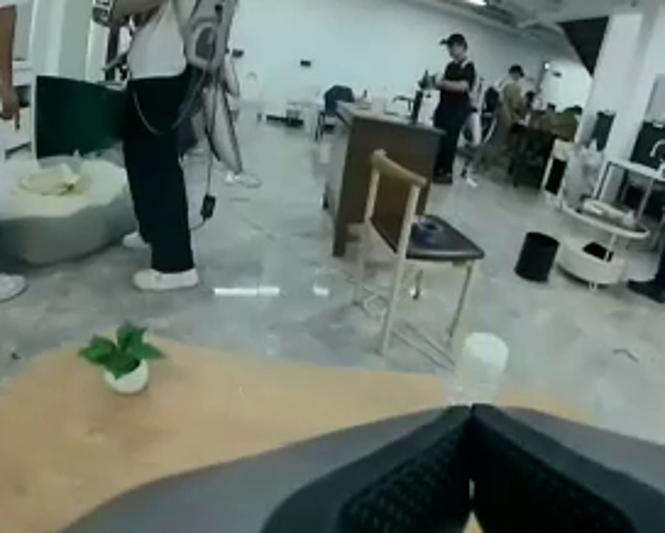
Looking through the camera, the point at (157, 209) is about 1.5 meters away.
The picture puts the point at (443, 323) at a depth of 1.6 meters.
From where the picture was taken, the point at (216, 355) is about 0.7 meters away.
As far as I can tell, the point at (595, 177) is 3.3 meters from the camera.
The distance of the point at (216, 355) from the point at (443, 323) is about 1.1 meters.
The range from the camera to the point at (316, 345) is 1.4 meters.
The depth of the point at (231, 211) is 2.4 meters.
Looking through the camera, the point at (629, 248) is about 2.8 meters away.
